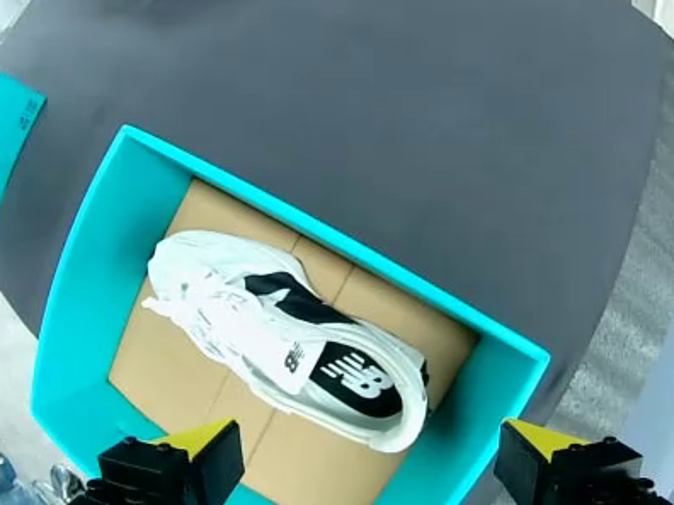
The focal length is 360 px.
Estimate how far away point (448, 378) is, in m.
0.354
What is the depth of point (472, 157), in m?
0.360
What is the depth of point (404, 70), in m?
0.361
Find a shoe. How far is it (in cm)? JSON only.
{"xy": [240, 296], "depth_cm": 26.2}
